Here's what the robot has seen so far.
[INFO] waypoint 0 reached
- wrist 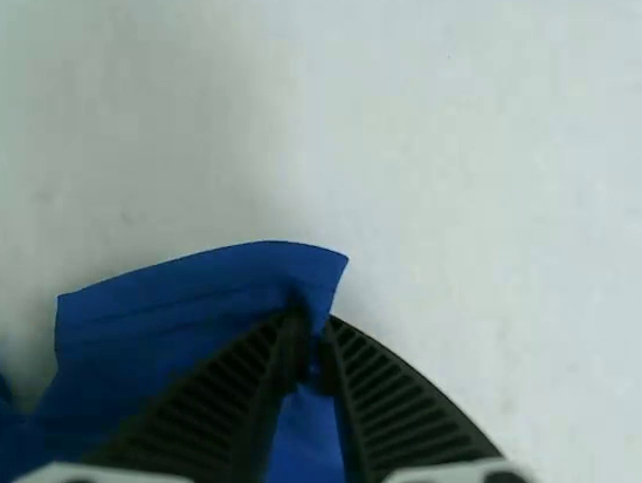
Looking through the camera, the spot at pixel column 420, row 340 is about 7.8 in away.
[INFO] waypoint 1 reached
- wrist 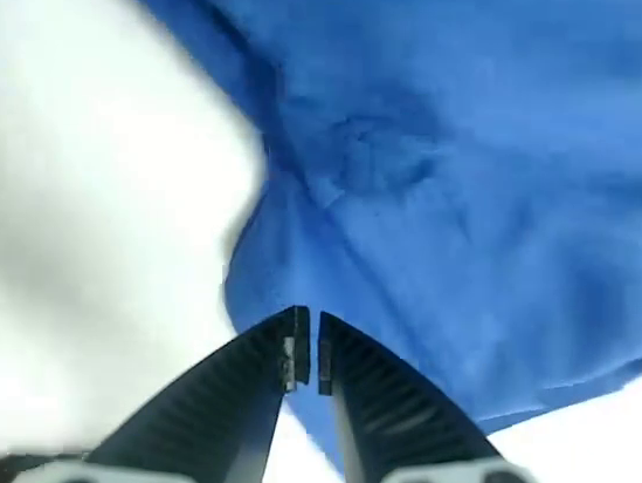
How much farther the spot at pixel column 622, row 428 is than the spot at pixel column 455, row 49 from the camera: 2.1 in.
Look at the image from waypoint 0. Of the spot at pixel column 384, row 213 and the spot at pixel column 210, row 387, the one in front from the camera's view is the spot at pixel column 210, row 387.
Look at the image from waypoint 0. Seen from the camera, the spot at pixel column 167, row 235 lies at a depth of 7.7 in.
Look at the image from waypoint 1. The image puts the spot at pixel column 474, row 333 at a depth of 6.7 in.
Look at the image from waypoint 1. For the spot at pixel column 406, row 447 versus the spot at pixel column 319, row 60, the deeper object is the spot at pixel column 319, row 60.
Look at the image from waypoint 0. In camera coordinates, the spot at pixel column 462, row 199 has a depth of 7.6 in.
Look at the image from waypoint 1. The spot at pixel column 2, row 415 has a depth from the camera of 7.8 in.
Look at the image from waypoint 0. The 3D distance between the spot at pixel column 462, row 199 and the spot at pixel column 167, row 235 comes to 4.3 in.
